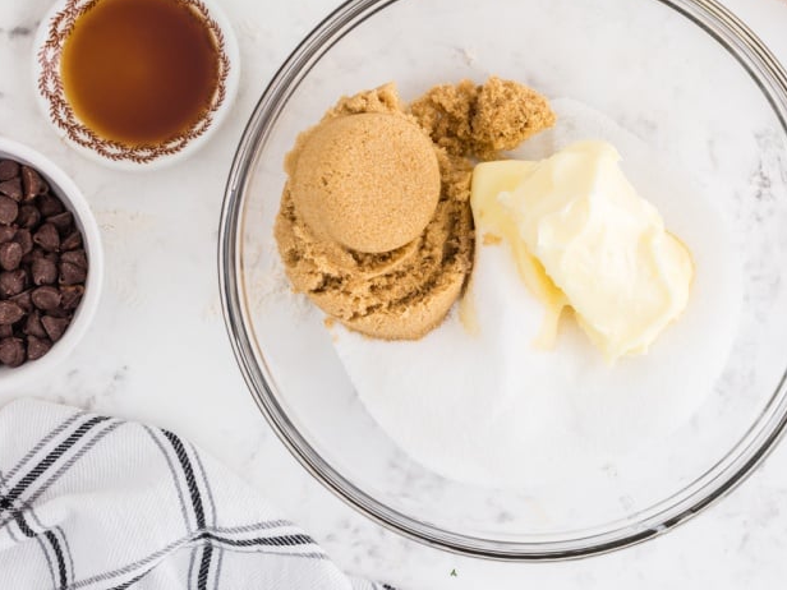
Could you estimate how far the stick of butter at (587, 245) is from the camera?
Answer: 399 mm.
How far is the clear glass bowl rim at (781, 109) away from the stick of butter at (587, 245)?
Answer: 108 mm.
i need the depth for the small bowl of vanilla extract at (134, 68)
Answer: 459 mm.
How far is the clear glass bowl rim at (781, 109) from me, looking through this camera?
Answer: 452 mm.
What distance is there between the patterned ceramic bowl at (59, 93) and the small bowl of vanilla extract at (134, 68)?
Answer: 30 mm.
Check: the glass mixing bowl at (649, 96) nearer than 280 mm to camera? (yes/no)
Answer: No.
